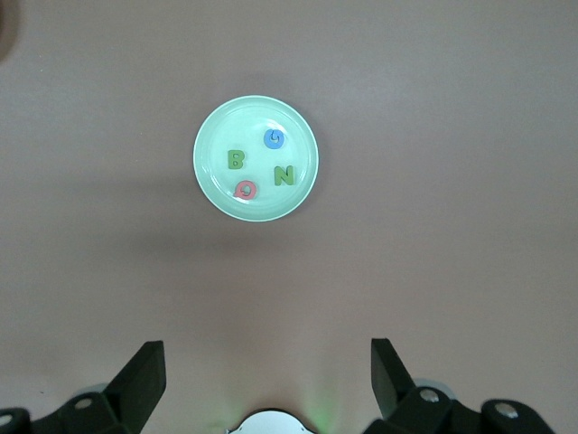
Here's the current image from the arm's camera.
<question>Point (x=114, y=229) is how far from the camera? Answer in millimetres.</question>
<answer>It's 607 millimetres away.</answer>
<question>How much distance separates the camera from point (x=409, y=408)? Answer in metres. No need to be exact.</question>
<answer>I'd estimate 0.10 metres.</answer>
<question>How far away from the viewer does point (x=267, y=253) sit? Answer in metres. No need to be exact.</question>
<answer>It's roughly 0.62 metres from the lens.</answer>
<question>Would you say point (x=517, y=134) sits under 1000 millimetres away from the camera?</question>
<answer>Yes.</answer>
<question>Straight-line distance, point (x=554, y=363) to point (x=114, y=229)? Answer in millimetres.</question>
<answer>roughly 868 millimetres</answer>
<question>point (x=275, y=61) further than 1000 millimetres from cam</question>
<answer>No.</answer>
